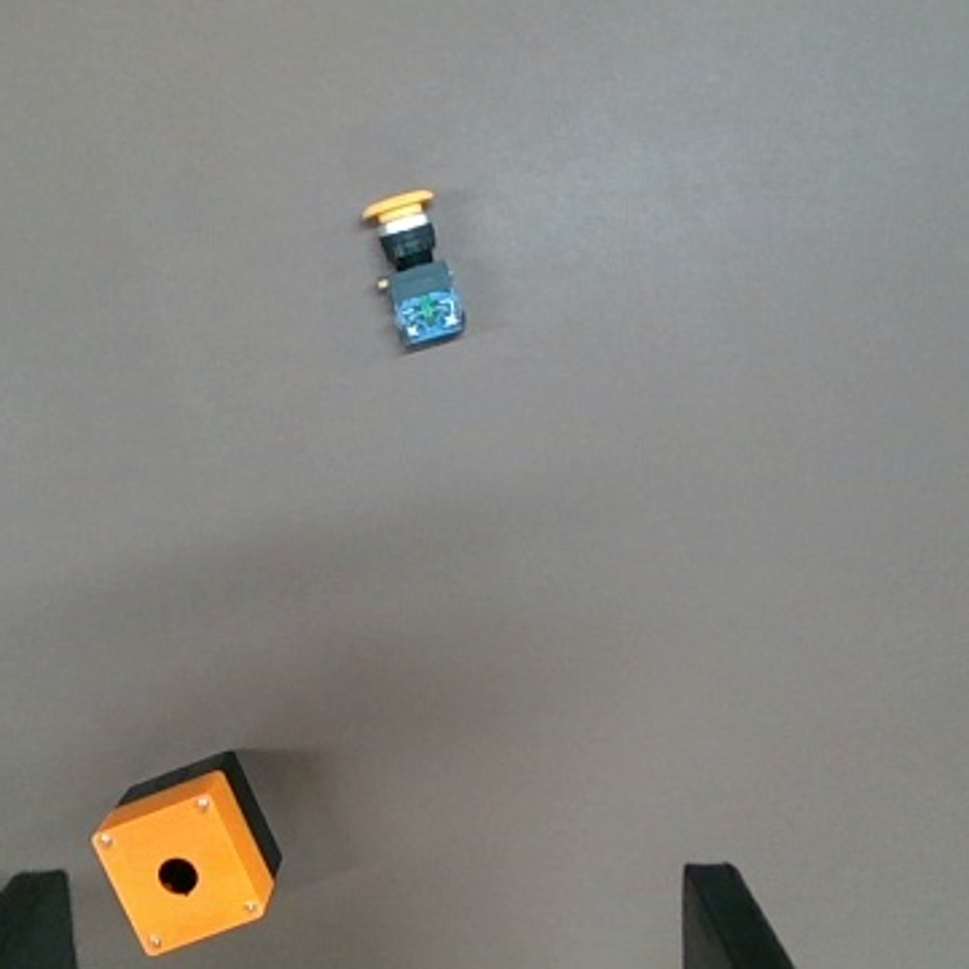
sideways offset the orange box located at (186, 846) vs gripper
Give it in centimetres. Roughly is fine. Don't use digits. Left thirteen centimetres.
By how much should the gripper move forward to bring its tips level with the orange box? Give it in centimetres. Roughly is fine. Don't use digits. Thirty-eight centimetres.
